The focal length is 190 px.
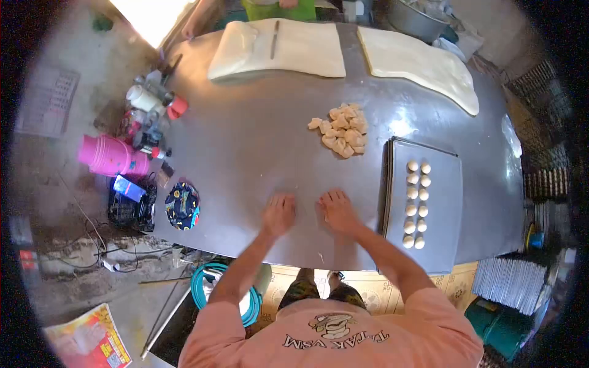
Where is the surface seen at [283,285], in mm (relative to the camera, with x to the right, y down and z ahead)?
(-129, 849, 1530)

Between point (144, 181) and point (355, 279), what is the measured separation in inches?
61.38

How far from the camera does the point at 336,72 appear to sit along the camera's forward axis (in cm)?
63.1

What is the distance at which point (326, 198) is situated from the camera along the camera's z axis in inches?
22.43

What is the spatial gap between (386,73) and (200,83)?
2.730ft

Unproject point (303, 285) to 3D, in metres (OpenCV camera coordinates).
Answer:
(0.027, 0.421, 0.765)

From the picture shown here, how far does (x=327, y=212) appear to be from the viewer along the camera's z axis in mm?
569

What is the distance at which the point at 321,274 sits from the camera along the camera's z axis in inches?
56.00

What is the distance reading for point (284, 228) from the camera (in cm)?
58.3

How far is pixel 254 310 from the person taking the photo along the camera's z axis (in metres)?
0.885

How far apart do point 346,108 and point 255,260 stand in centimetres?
56.3

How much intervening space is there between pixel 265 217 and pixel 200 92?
0.620 meters

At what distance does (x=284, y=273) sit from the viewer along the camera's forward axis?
1.595 m

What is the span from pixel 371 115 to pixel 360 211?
37.7 centimetres

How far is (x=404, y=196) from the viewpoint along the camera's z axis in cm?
55.0

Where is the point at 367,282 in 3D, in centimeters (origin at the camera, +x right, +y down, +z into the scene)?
(57.8, 76.3, 135.4)

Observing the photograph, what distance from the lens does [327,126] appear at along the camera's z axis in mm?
618

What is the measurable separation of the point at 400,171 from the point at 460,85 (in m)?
0.701
